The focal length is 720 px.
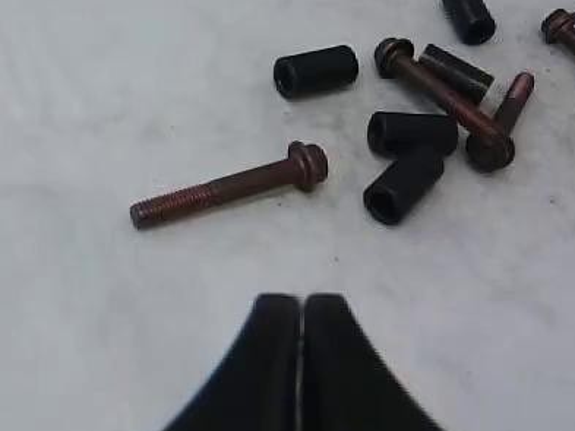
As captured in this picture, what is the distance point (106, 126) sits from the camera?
0.266 m

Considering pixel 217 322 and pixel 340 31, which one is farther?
pixel 340 31

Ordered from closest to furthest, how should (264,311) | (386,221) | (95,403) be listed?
(264,311) → (95,403) → (386,221)

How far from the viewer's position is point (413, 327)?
0.802 ft

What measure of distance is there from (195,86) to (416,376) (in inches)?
5.53

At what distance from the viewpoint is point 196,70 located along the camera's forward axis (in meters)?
0.295

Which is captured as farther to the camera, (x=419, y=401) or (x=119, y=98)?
(x=119, y=98)

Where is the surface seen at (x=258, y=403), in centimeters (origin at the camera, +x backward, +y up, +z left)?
(-8.4, -2.1, 0.3)

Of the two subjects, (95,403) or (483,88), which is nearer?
(95,403)

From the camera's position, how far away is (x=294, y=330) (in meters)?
0.104

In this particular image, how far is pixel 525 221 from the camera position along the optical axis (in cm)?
28.7

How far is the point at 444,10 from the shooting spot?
1.200 feet

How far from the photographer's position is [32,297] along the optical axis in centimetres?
22.0

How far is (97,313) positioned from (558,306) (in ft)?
0.526

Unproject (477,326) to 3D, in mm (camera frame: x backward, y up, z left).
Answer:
(-251, -38, -65)

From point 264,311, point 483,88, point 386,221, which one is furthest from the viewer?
point 483,88

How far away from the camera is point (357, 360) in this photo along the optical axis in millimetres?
94

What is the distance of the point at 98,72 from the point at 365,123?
0.360 ft

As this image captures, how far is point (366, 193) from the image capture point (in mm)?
264

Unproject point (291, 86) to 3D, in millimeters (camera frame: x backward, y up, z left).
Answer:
(-292, 53, -2)

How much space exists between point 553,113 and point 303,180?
0.141 m

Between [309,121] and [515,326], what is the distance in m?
0.110

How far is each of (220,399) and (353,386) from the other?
1.6 centimetres
